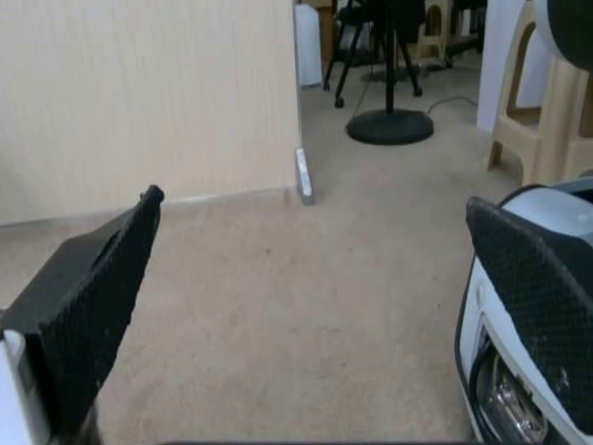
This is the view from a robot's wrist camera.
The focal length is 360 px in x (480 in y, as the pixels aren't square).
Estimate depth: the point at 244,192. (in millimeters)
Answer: It's about 1222 millimeters away.
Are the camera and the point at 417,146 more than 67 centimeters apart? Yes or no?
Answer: yes
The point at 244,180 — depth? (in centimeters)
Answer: 121.1 centimeters or so.
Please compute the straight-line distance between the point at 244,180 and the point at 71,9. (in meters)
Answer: I get 0.632 meters.
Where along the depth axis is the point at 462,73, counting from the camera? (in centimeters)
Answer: The depth is 256.0 centimeters.
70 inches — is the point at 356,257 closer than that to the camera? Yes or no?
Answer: yes
